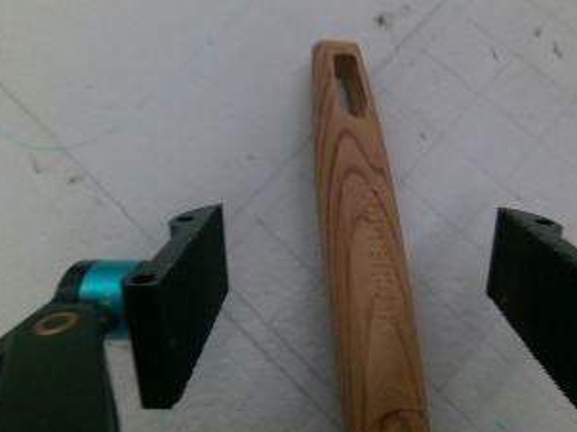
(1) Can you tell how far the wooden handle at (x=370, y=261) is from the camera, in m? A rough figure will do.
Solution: Its depth is about 0.10 meters.
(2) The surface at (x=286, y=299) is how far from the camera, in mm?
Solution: Somewhere near 120 millimeters.
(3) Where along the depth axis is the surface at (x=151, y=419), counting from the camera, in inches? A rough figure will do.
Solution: The camera is 5 inches from the surface at (x=151, y=419).
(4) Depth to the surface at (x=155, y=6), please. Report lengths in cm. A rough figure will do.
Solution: The surface at (x=155, y=6) sits about 15 centimeters away.
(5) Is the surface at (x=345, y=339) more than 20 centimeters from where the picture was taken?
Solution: no
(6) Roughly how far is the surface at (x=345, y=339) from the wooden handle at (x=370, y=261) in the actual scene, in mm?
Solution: Looks like 20 millimeters.
